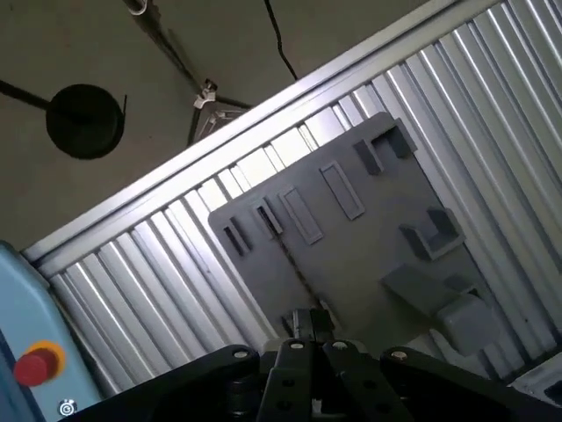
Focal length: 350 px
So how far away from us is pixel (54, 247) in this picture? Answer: 34 cm
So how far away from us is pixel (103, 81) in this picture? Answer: 111 cm
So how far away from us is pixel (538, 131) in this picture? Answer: 35 cm
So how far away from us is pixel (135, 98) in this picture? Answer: 111 cm
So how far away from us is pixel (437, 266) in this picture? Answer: 35 cm
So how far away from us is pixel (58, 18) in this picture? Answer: 109 cm
